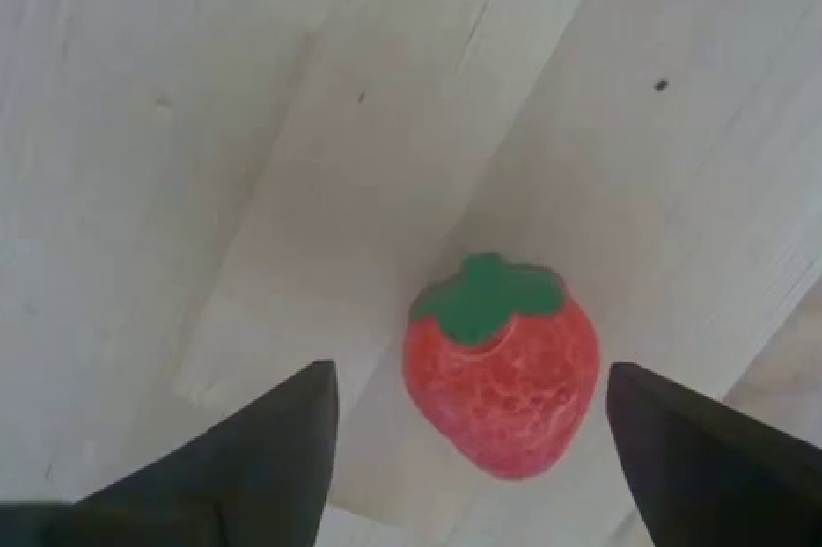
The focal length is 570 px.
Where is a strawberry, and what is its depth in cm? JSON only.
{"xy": [502, 368], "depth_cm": 11.0}
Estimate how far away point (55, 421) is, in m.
0.153
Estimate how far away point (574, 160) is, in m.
0.135
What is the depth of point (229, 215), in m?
0.135
